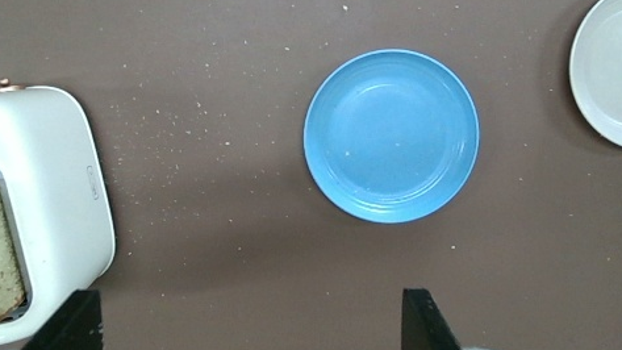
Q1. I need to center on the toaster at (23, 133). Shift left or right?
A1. Left

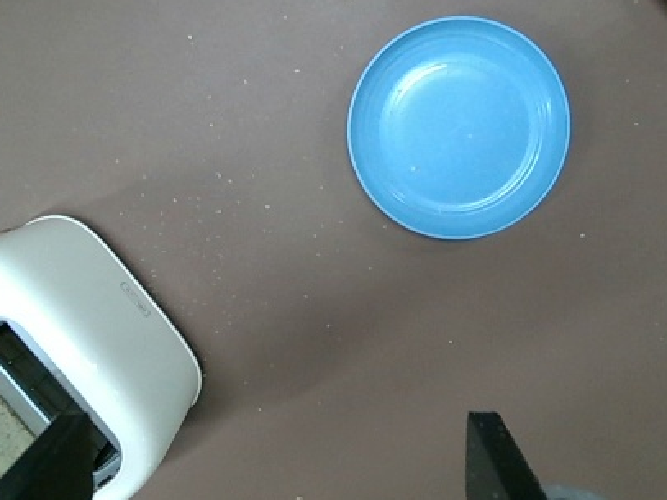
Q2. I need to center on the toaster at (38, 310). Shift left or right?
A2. Left

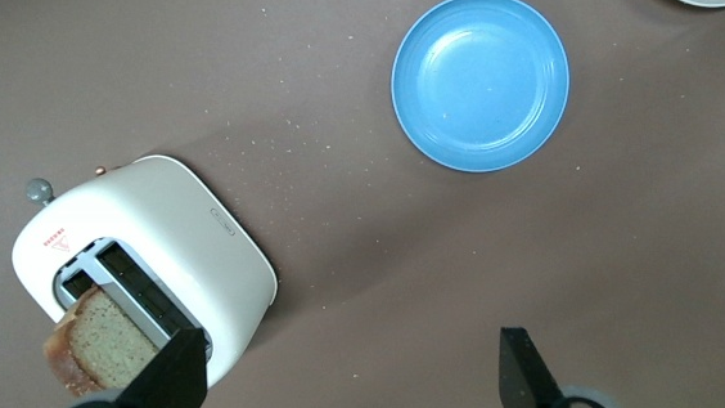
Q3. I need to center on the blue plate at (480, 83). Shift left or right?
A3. Right

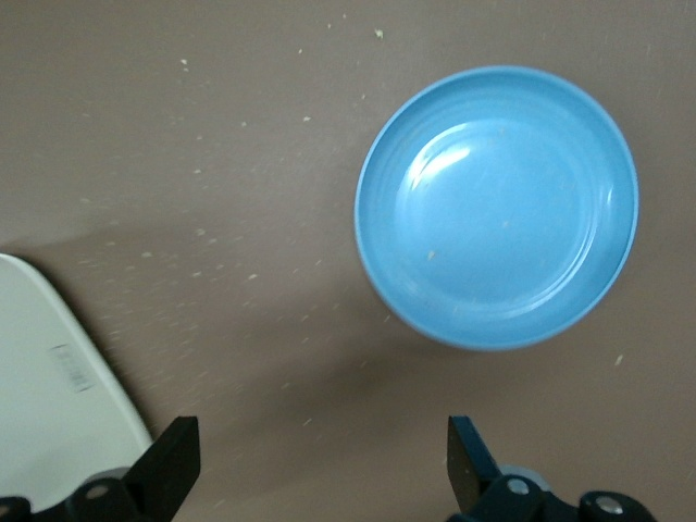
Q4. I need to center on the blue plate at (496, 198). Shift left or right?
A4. Right

